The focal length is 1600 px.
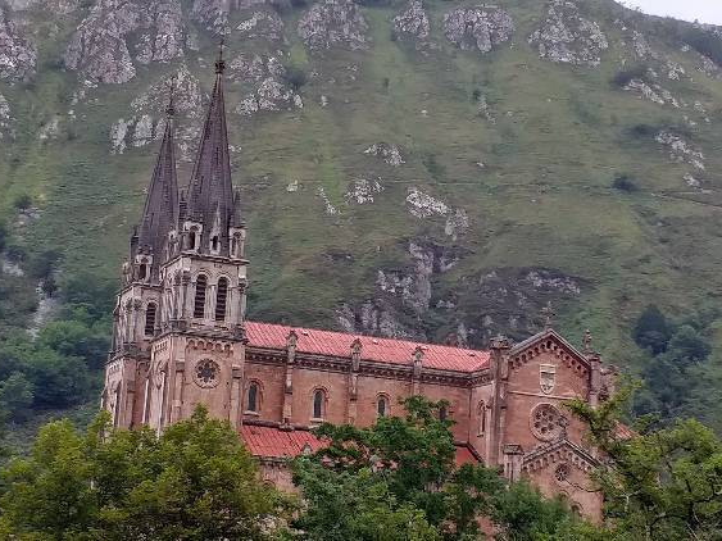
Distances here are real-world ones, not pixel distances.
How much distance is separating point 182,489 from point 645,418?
1631cm

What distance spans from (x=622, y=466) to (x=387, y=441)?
1512cm

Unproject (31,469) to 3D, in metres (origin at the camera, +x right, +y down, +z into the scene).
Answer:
(-12.28, 7.43, 59.89)

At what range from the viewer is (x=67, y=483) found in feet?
189

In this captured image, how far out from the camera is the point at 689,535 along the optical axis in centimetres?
5061

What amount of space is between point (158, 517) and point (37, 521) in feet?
15.1

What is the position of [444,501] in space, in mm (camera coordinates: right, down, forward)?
(3230, 8968, 62094)

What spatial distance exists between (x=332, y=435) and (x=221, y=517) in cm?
957

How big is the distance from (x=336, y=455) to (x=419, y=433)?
3.61 meters

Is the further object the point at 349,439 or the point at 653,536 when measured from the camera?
the point at 349,439

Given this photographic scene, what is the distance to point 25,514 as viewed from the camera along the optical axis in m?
57.8

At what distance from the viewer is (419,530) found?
179 ft

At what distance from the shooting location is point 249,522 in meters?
57.4

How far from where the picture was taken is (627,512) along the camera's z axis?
167 ft

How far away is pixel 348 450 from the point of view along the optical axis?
64.6 meters

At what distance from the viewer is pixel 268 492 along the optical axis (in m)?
59.6

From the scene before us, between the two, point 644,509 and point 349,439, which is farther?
point 349,439

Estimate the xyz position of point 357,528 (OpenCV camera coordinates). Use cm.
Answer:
(-13, 890, 5522)

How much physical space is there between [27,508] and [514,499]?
18.8 meters

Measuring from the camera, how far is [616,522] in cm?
5403

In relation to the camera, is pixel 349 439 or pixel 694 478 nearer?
pixel 694 478
